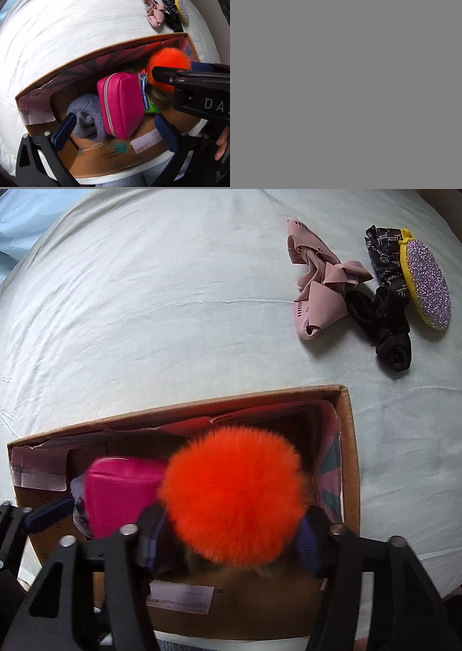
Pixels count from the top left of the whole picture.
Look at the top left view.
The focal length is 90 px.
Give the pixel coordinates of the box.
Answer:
(100,159)

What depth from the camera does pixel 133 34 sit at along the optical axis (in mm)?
153

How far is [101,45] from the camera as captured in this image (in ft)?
0.489

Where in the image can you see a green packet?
(148,98)

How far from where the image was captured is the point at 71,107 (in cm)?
15.6

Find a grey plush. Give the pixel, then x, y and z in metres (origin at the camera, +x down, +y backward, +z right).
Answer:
[86,115], at (0.039, -0.154, -0.050)

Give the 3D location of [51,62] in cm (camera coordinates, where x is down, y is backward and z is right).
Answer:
(-5.8, -14.1, -12.2)

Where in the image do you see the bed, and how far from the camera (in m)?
[55,40], 0.136 m

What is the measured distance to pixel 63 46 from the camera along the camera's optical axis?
0.140 metres

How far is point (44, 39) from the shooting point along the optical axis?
131mm

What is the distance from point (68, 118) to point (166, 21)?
0.287 meters

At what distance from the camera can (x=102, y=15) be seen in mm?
141

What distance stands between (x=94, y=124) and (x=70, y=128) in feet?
0.225

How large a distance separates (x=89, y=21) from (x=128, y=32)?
3.30 inches

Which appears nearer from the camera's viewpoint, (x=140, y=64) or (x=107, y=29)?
(x=107, y=29)

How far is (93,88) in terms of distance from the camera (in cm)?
18.6

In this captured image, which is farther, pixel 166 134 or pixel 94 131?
pixel 94 131

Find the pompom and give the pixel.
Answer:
(168, 66)

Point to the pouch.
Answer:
(121,104)

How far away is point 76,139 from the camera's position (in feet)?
0.672

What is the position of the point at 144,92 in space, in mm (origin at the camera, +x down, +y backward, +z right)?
(-2, -161, 54)

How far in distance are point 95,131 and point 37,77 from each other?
160mm
